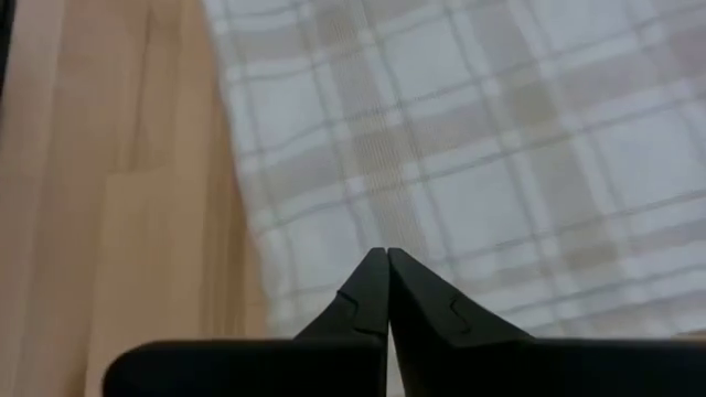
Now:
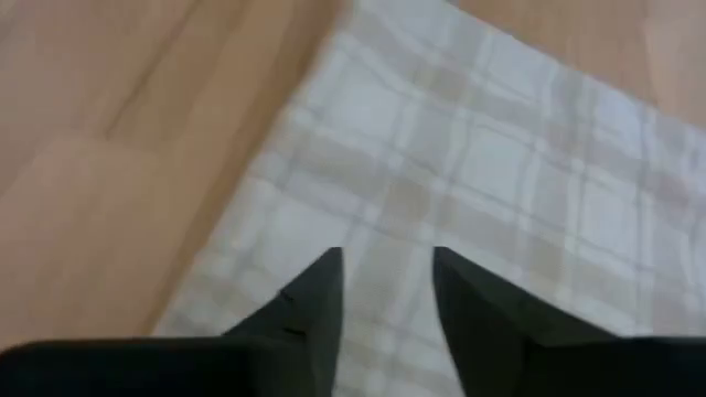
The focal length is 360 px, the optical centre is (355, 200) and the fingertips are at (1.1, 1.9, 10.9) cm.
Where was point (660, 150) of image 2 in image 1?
out of view
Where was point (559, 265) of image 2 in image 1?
[549, 98]
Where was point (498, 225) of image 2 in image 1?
[468, 109]
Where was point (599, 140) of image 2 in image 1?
out of view
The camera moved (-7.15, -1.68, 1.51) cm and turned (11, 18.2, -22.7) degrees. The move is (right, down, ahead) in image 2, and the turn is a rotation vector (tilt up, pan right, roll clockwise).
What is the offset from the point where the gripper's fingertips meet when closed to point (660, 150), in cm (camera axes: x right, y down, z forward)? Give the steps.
In image 1: out of view, so can't triangulate
Depth ≈ 23.3 cm
Right of the camera ≈ 20.0 cm
Down from the camera ≈ -3.3 cm
From the fingertips = (right, down, depth) - fingertips = (20.0, -3.3, 23.3) - (1.1, 1.9, 10.9) = (18.9, -5.2, 12.4) cm
Is that point where the fingertips would close? no
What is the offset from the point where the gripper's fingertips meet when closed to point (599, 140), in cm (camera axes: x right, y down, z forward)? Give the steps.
In image 1: out of view, so can't triangulate
Depth ≈ 22.2 cm
Right of the camera ≈ 15.2 cm
Down from the camera ≈ -3.8 cm
From the fingertips = (right, down, depth) - fingertips = (15.2, -3.8, 22.2) - (1.1, 1.9, 10.9) = (14.1, -5.7, 11.3) cm
Is that point where the fingertips would close? no
